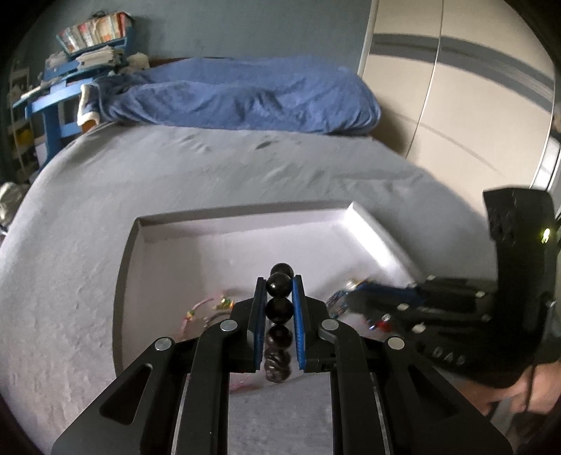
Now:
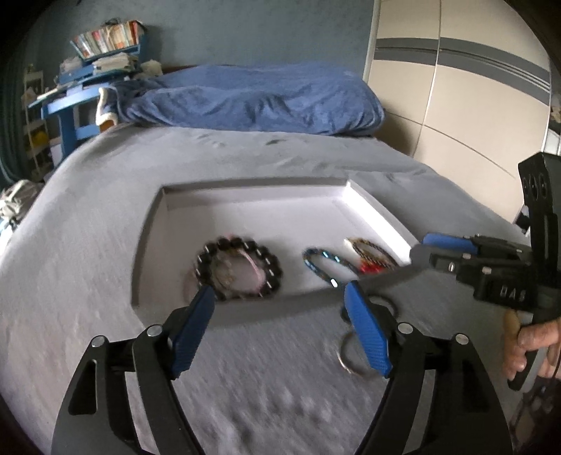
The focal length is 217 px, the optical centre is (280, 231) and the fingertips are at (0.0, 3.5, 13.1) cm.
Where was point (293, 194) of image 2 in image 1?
[289, 221]
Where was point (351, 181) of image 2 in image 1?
[353, 203]
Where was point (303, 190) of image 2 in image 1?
[300, 215]
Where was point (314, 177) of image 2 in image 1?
[312, 201]
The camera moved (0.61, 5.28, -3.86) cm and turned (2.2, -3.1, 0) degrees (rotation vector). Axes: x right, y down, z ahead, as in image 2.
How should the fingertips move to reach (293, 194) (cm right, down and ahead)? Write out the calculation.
In image 1: (289, 221)
Lens distortion: small
With the camera's turn undone = (289, 221) rotated by (-2.2, 3.1, 0) degrees = (301, 229)
Parallax in y = 229 - 194 = 35 px
Pixels from centre = 229 - 231 = -2 px
Depth = (focal length · move down - pixels from centre · move ahead) / parallax = (217 · 5.28 - (-2) · (-3.86)) / 35 = (1145.76 - 7.72) / 35 = 1138.04 / 35 = 32.5 cm
Right of the camera = (x - centre x) · depth / focal length = (293 - 280) · 32.5 / 217 = 1.9 cm
Down from the camera = (y - centre y) · depth / focal length = (194 - 231) · 32.5 / 217 = -5.5 cm
Offset = (right, down, depth) - fingertips = (1.9, -5.5, 32.5) - (0.0, 3.5, 13.1) = (1.9, -9.0, 19.4) cm
Between the fingers? no
